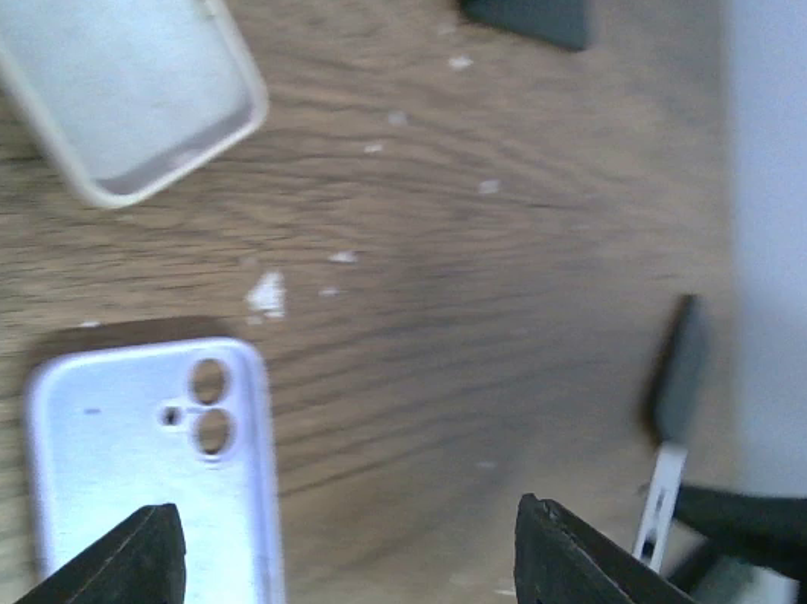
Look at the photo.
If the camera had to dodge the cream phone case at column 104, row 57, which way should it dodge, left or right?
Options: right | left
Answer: right
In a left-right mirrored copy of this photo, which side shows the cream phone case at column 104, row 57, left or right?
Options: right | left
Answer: right
